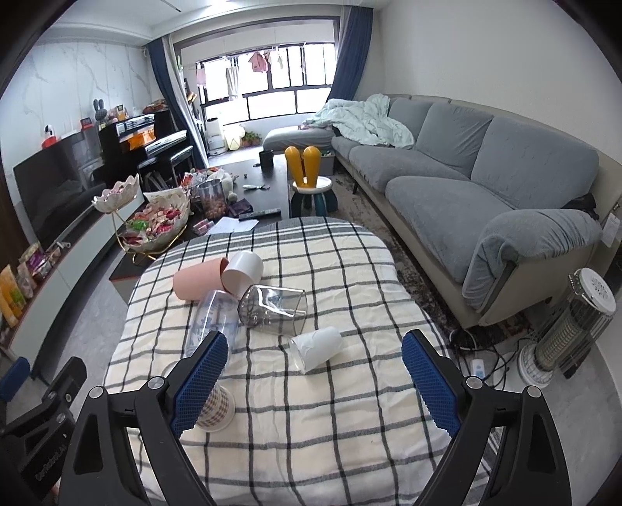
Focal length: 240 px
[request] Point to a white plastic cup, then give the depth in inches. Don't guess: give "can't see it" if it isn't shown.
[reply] (317, 348), 11 inches
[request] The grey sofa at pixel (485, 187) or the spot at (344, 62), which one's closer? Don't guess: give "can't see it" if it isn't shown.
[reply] the grey sofa at pixel (485, 187)
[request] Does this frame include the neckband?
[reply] no
